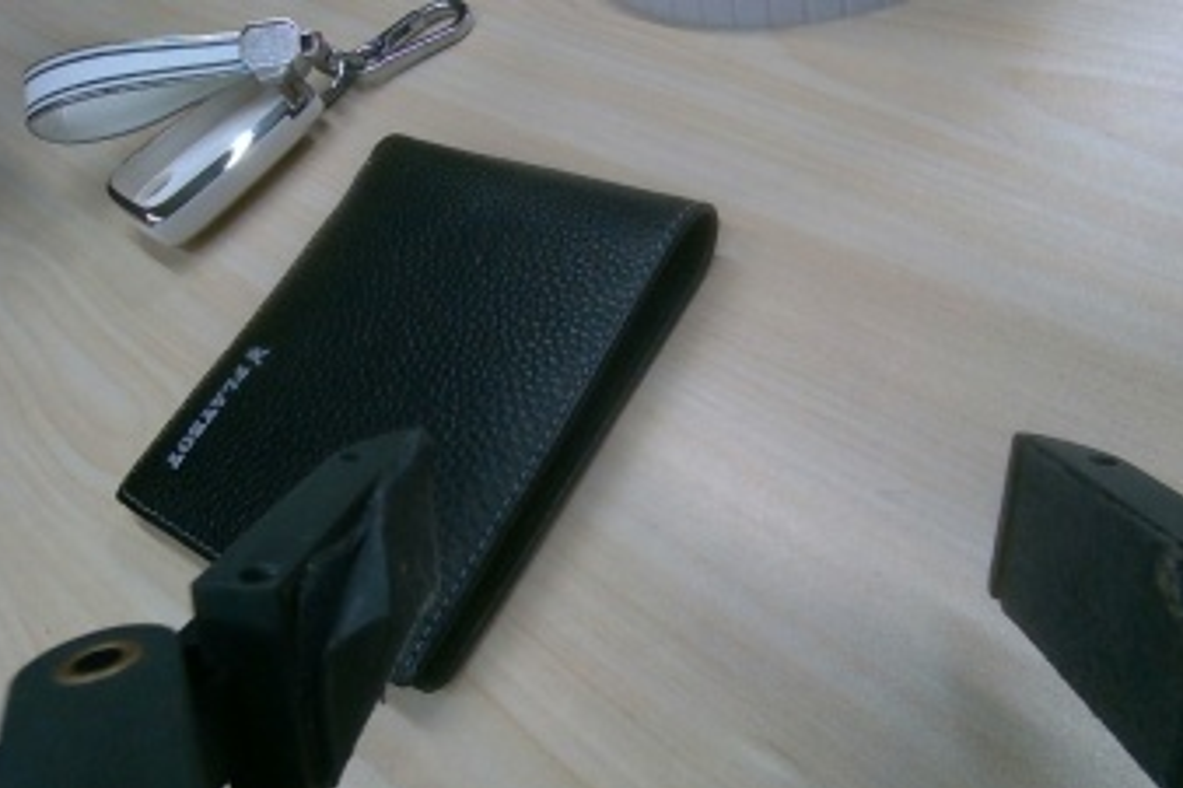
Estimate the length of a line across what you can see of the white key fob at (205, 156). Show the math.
Real span ≈ 6.2 cm
Opposite edges: (138, 219), (287, 81)
Apparent span = √((287 − 138)² + (219 − 81)²) = 203 px
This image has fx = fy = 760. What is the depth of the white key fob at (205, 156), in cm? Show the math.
Depth = focal length × real span ÷ apparent span = 760 × 6.2 ÷ 203 = 23.2 cm
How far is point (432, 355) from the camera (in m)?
0.16
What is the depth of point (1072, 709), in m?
0.12
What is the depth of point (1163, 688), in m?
0.07
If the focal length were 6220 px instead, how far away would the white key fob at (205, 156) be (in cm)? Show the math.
Depth = focal length × real span ÷ apparent span = 6220 × 6.2 ÷ 203 = 190.0 cm
